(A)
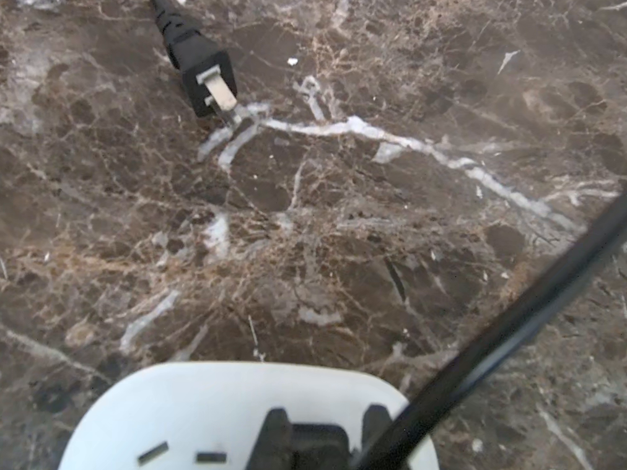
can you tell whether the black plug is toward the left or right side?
left
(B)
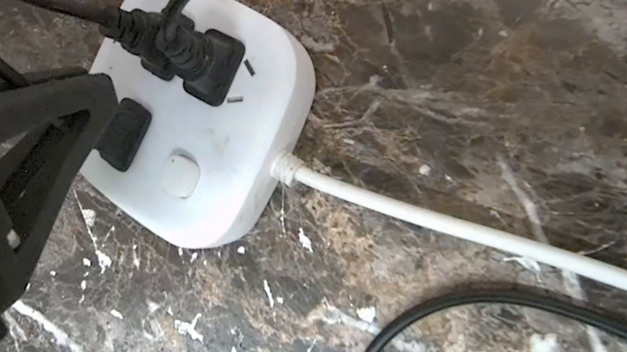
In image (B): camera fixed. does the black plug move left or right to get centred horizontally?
right
